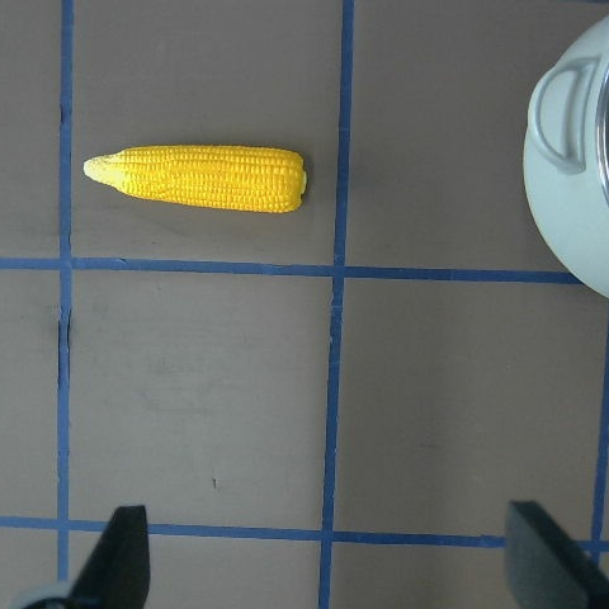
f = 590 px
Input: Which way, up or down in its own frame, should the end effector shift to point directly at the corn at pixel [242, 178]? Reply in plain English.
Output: In the gripper's own frame, pointing straight at the corn at pixel [242, 178] requires the gripper to move up.
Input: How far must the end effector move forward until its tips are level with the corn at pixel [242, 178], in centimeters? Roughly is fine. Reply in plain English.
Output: The remaining forward travel before the fingers are even with the corn at pixel [242, 178] is 32 cm.
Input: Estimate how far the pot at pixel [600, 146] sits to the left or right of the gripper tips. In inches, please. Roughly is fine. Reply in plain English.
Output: Centering the tool tip on the pot at pixel [600, 146] calls for a sideways translation of 8 in to the right.
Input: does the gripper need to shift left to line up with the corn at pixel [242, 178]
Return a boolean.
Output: True
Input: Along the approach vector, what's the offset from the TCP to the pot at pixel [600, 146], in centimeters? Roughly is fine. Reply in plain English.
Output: Ignoring sideways offset, the pot at pixel [600, 146] is ahead of the fingertips along the gripper's axis by 22 cm.
